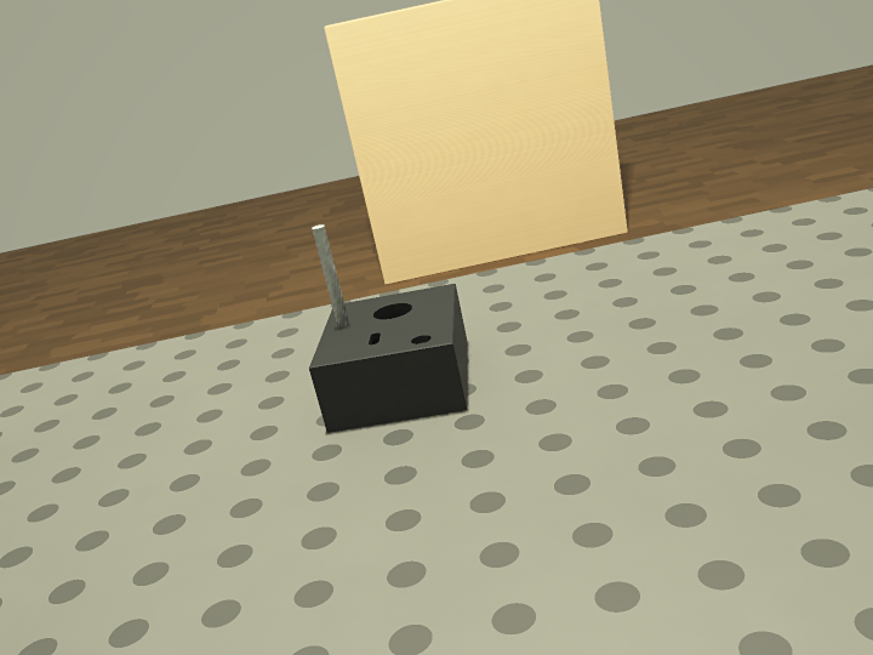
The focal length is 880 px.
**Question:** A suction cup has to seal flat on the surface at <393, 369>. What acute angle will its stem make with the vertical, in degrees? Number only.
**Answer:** 90

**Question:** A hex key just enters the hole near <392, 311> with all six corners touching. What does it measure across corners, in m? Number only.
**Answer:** 0.02

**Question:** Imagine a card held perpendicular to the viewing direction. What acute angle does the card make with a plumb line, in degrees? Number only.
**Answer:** 22

